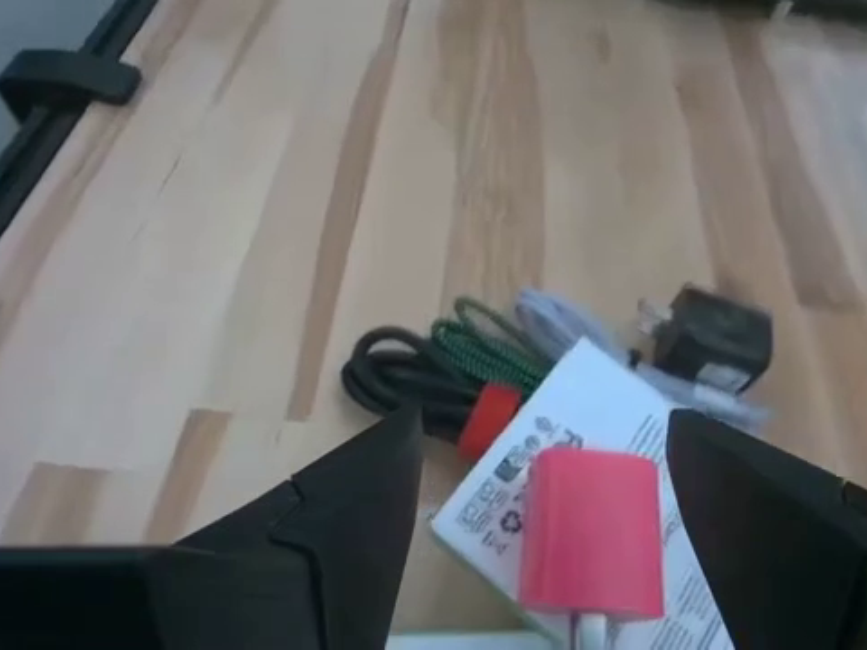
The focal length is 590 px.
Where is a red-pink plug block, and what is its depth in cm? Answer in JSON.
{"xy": [591, 547], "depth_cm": 13.9}
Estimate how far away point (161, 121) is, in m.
0.292
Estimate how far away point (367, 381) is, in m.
0.214
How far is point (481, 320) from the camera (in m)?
0.259
